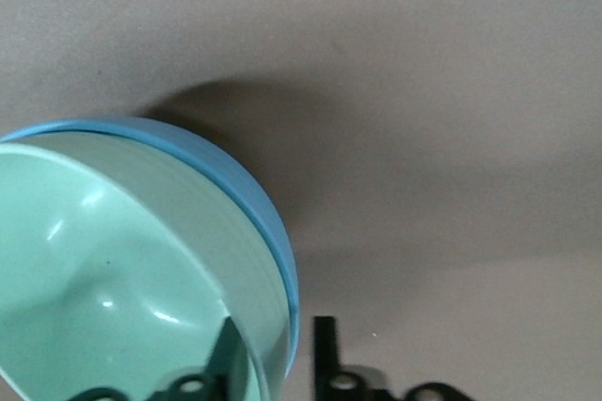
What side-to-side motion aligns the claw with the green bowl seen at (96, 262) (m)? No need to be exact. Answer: Roughly 0.08 m to the left for the green bowl seen at (96, 262).
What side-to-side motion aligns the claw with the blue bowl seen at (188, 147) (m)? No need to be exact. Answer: Roughly 0.03 m to the left for the blue bowl seen at (188, 147).
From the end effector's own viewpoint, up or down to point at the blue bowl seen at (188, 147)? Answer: Shift up, then it points at the blue bowl seen at (188, 147).
